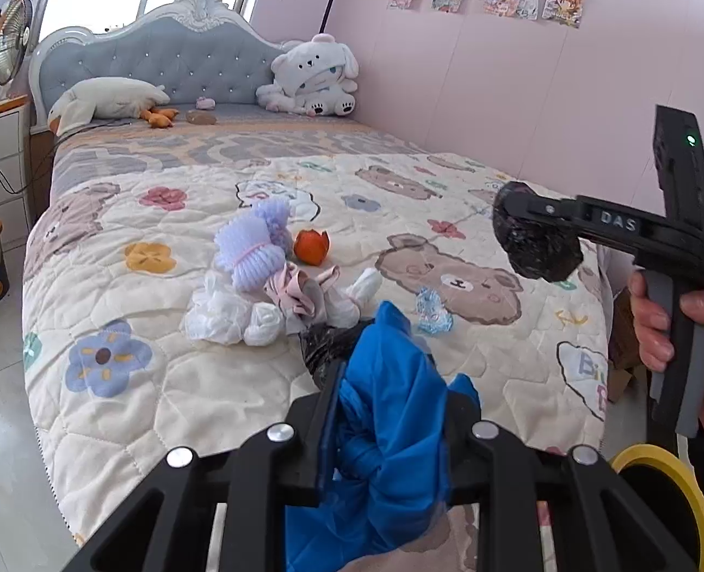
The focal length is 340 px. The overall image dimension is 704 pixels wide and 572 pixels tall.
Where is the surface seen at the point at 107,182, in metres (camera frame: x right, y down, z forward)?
(-0.437, -0.180, 0.454)

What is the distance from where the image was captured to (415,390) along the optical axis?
0.09 meters

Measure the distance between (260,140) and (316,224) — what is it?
77.1 centimetres

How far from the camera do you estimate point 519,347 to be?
0.36 meters

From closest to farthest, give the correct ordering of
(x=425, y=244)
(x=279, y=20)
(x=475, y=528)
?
1. (x=475, y=528)
2. (x=425, y=244)
3. (x=279, y=20)

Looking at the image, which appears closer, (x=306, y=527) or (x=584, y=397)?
(x=306, y=527)

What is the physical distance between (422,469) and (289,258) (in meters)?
0.36

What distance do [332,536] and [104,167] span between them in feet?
2.83

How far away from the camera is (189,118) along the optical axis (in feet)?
4.08

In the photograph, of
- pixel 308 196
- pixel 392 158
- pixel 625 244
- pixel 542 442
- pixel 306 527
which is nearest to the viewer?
pixel 306 527

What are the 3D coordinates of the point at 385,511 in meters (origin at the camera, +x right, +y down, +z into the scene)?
(0.008, 0.064, 0.080)

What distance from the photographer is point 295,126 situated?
153.1 centimetres

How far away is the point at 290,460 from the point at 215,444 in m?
0.14

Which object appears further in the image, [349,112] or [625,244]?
[349,112]

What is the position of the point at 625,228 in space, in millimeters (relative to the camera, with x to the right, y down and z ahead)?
(152, -33, 140)

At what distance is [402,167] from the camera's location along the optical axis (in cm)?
107.8

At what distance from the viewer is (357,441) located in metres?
0.10

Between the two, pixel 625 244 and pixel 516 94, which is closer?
pixel 625 244

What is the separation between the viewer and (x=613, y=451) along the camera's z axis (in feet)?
2.83

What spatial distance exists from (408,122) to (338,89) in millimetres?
547

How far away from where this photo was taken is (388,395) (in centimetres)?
9.7

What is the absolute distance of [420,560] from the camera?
0.476 ft

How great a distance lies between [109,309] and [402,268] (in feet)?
1.20
